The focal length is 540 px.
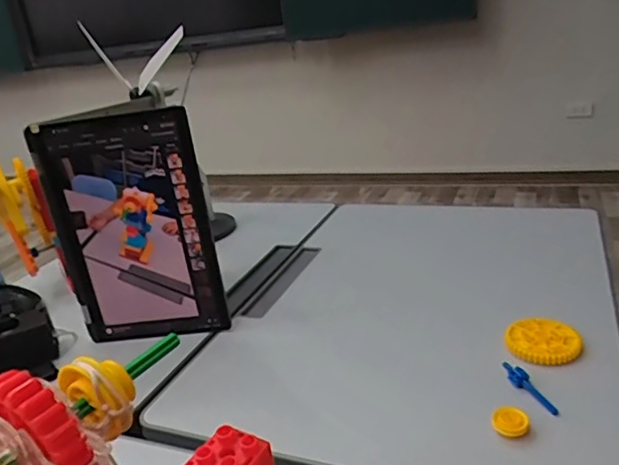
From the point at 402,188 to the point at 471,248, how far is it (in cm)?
187.5

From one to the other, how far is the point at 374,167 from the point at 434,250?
1869mm

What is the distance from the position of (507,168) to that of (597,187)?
0.389m

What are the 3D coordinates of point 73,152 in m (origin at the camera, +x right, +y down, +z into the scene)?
(-0.287, -0.097, 0.659)

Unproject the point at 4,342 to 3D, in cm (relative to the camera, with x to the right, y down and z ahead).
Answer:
(-39.3, 14.2, 69.9)

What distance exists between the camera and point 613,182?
2014mm

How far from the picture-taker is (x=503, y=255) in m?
0.933

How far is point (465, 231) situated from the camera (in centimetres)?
97.7

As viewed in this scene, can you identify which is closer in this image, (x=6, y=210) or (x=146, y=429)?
(x=146, y=429)

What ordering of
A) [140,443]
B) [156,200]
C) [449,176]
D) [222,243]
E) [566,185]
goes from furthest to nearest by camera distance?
[449,176], [566,185], [222,243], [156,200], [140,443]

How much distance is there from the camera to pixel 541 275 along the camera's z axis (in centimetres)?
89.4

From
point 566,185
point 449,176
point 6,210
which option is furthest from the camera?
point 449,176

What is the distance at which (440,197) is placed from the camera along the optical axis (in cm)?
271.7

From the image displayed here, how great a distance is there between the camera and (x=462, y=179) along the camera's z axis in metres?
2.557

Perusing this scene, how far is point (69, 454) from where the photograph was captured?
17.1 cm

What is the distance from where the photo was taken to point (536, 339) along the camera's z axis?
60.2cm

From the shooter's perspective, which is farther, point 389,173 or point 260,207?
point 389,173

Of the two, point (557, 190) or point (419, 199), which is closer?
point (557, 190)

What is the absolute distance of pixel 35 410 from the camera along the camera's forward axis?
0.561 feet

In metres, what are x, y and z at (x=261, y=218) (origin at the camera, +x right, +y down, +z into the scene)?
(-0.100, -0.029, 1.135)

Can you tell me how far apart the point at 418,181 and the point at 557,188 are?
2.179ft

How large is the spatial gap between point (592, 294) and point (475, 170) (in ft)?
5.751

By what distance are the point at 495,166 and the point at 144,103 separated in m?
1.954
